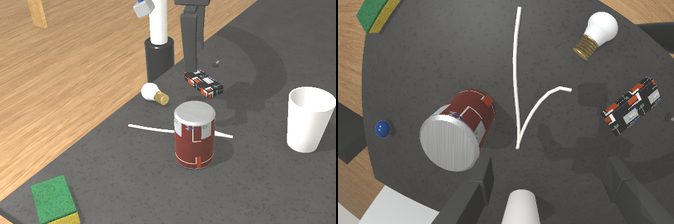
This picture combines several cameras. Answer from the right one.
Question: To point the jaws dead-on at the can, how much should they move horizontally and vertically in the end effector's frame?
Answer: left: 3.4 in; up: 0.2 in

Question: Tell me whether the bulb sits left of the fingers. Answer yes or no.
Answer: no

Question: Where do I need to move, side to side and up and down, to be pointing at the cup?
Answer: left: 1.2 in; down: 7.2 in

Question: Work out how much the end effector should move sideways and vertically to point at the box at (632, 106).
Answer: right: 5.8 in; up: 0.1 in

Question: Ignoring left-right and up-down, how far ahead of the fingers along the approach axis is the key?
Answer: 6.2 in

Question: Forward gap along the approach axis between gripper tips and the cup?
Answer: 2.9 in

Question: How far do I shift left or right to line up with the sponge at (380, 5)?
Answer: left: 9.8 in

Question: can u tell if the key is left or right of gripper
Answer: right

